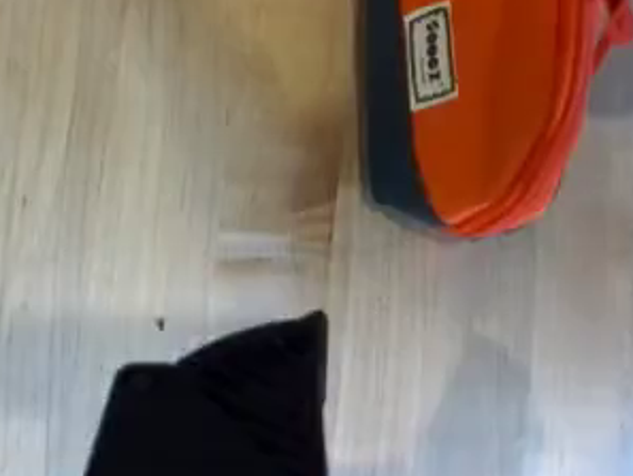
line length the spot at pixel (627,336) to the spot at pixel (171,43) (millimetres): 234
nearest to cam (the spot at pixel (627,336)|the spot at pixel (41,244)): spot at pixel (41,244)
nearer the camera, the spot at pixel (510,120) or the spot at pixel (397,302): spot at pixel (510,120)
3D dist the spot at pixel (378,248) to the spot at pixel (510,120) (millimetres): 82
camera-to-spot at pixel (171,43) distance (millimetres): 317
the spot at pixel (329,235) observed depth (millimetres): 319
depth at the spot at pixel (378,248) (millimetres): 323
